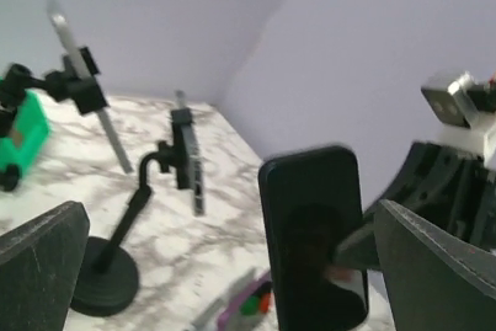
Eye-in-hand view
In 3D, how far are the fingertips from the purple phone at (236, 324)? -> Around 0.420 m.
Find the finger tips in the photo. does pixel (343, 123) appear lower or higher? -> Higher.
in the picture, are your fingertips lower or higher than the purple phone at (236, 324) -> Higher.
